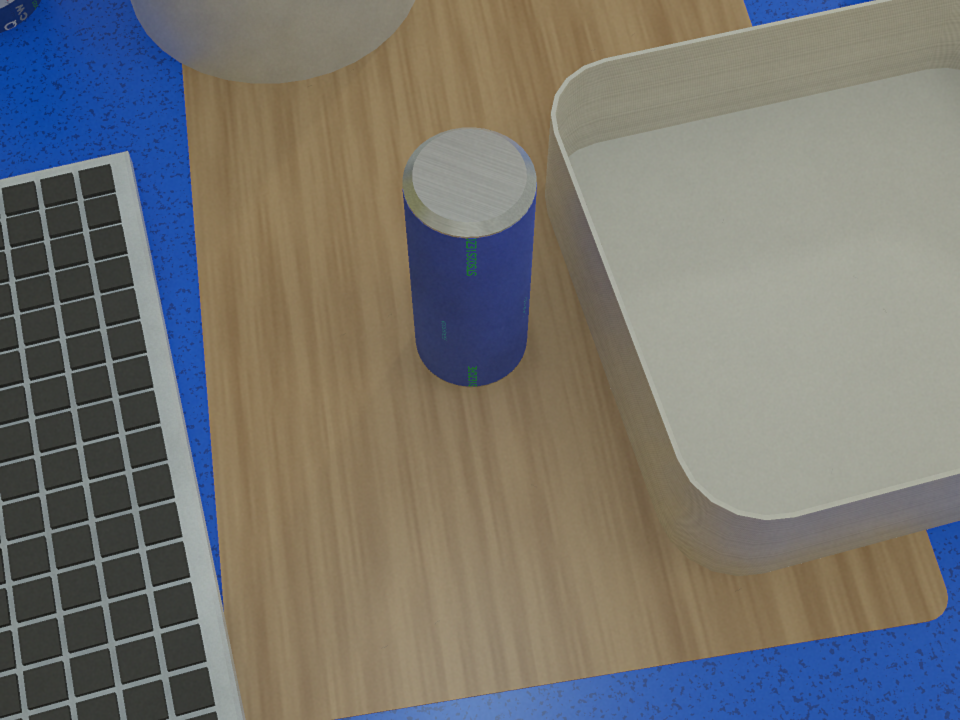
Measured in 3D, the distance from pixel (251, 71) to pixel (86, 682) is 33.0 centimetres.
In the real scene, the can at (470, 253) and pixel (852, 545) are separated by 21.6 centimetres, point to point.
The distance of pixel (150, 278) from pixel (252, 6) is about 14.5 centimetres.
